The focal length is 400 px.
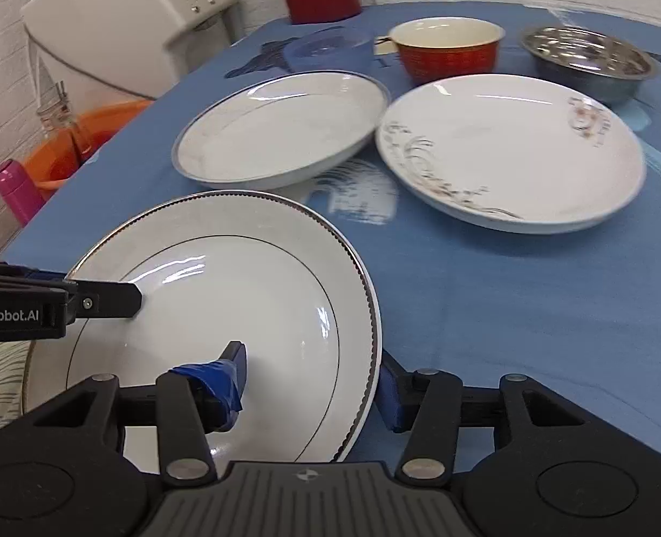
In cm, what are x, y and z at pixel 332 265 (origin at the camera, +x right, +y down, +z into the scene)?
(0.1, -0.1, 15.7)

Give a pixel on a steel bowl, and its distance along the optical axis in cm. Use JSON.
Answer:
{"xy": [585, 53], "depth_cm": 30.8}

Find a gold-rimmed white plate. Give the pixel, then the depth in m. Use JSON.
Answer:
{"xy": [229, 291], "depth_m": 0.176}

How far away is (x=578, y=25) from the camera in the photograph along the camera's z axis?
0.467 metres

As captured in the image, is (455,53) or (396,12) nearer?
(455,53)

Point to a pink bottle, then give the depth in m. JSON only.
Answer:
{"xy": [18, 187], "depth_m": 0.515}

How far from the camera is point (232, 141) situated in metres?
0.332

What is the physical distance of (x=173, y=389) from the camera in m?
0.086

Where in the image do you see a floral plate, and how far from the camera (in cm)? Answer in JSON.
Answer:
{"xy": [509, 150], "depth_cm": 25.9}

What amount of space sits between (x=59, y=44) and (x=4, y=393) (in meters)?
0.822

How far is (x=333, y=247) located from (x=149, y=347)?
0.312ft

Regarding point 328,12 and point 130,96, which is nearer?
point 328,12

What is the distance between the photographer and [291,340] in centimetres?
15.8

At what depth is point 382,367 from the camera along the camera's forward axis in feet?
0.385

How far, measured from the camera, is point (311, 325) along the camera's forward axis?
0.156m

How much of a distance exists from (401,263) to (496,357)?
0.074 meters

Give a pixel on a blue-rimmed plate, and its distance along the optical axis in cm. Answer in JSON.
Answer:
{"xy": [283, 129], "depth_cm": 32.9}

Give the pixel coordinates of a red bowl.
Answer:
(446, 45)

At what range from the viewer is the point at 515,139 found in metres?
0.265

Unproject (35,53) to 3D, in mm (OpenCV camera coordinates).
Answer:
(-743, -542, 709)

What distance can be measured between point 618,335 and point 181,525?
196 millimetres

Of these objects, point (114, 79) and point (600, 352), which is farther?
point (114, 79)

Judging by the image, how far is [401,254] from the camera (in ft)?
0.726
